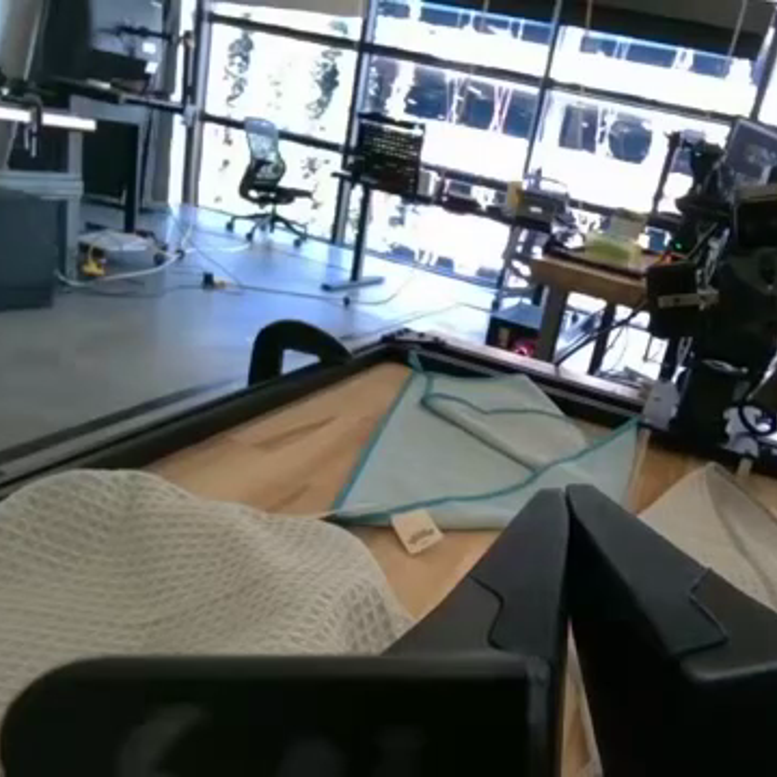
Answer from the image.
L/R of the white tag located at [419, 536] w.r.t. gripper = Left
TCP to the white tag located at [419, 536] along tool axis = 31 cm
